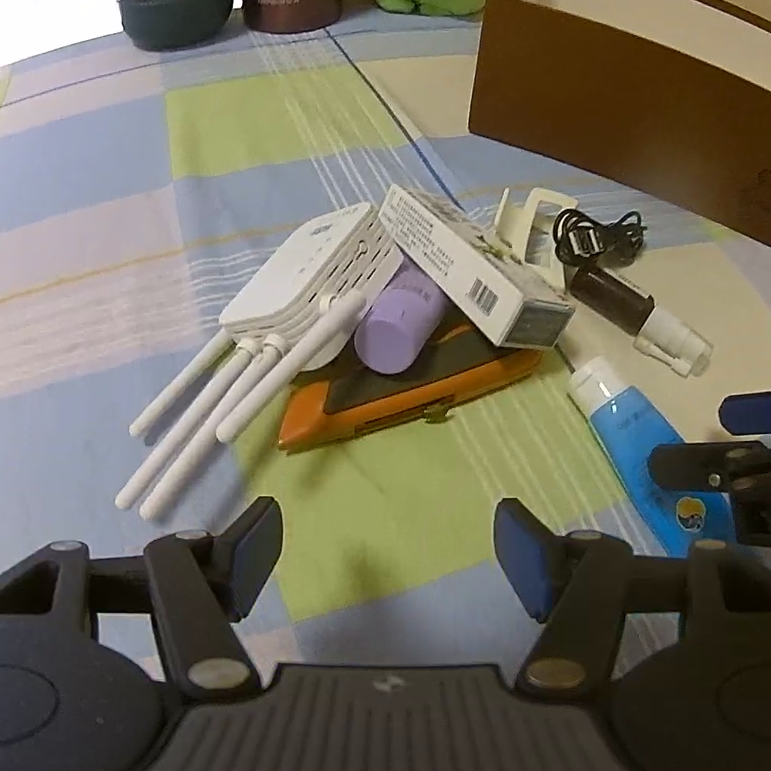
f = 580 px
The real width of the purple cylinder is roughly 28 mm.
The real-world distance between the white carton at (504, 298) and the purple cylinder at (410, 305) is approximately 42 mm.
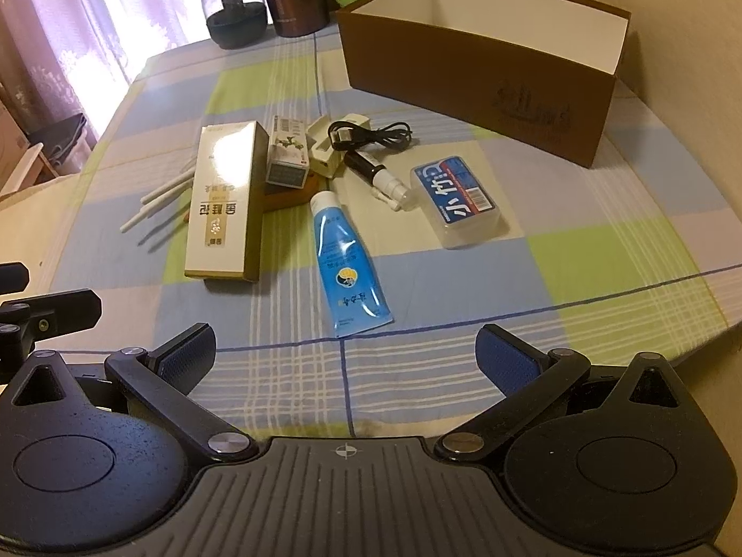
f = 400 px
The real width of the blue tube is roughly 42 mm.
The real-world distance between the brown box at (517, 60) and the blue tube at (353, 295) is approximately 274 mm.
